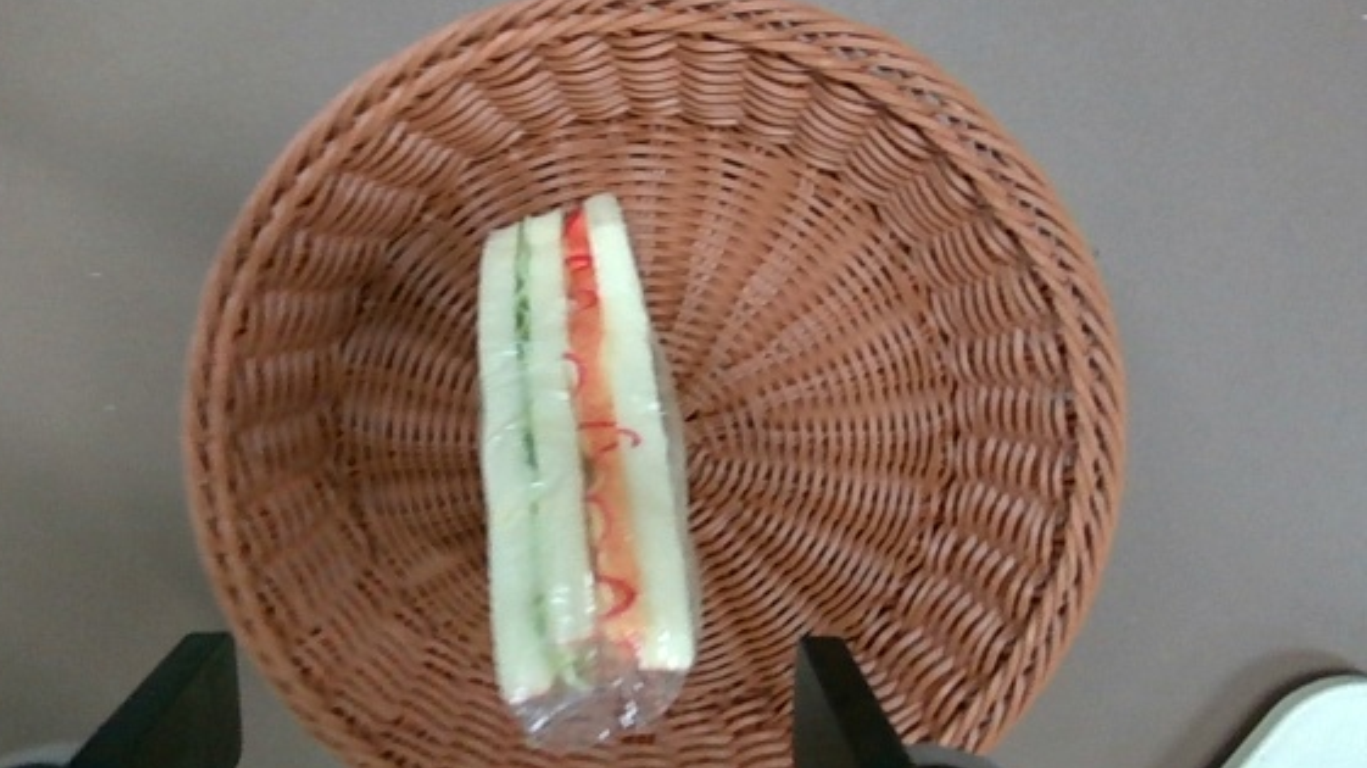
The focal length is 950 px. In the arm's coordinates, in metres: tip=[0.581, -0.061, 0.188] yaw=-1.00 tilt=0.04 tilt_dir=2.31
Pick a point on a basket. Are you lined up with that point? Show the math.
Basket: at (902, 362)
Going straight down, the gripper lands at: (557, 496)
Gap right in the picture ≈ 0.113 m
Gap up in the picture ≈ 0.017 m
Picture right, in the arm's axes = (cos(yaw), sin(yaw)) = (cos(-1.00), sin(-1.00)) = (0.540, -0.841)
Picture up, in the arm's axes = (-sin(yaw), cos(yaw)) = (0.841, 0.540)
Move = gap right × picture right + gap up × picture up = 0.113 × (0.540, -0.841) + 0.017 × (0.841, 0.540) = (0.075, -0.086) m
Goal = tip + move = (0.581, -0.061) + (0.075, -0.086) = (0.656, -0.147) m
Length of the move = √(0.075² + (-0.086)²) = 0.114 m
Lined up (within 0.02 m)? 0.114 ≥ 0.02, so no
